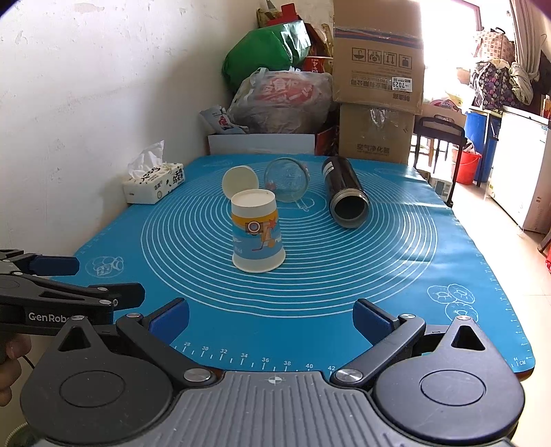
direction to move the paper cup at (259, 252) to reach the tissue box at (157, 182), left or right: left
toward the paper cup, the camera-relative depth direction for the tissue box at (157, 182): closer
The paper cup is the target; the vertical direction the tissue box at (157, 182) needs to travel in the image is down.
